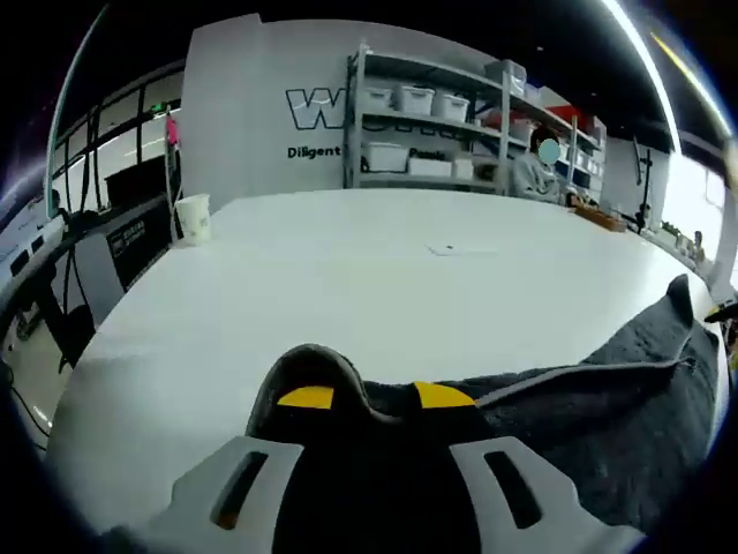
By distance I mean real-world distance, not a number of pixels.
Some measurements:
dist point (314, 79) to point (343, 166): 1.03 m
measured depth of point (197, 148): 1.64 m
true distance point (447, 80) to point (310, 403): 2.84 m
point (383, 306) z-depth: 0.22 m
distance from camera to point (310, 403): 0.08 m
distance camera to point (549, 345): 0.16 m
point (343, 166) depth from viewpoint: 2.32 m
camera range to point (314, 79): 1.81 m
